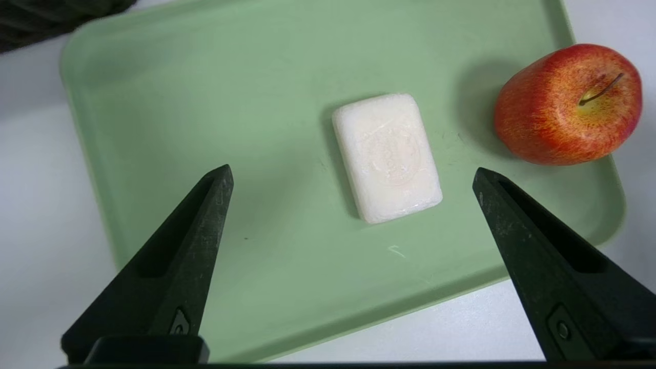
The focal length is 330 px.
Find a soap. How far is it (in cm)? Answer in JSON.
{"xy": [376, 123], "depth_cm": 23.0}
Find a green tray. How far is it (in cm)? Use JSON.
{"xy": [210, 81], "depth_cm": 25.0}
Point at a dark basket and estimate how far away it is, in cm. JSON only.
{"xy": [35, 19], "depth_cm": 21.2}
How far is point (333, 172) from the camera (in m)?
0.254
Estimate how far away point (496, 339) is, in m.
0.257
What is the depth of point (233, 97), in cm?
25.1
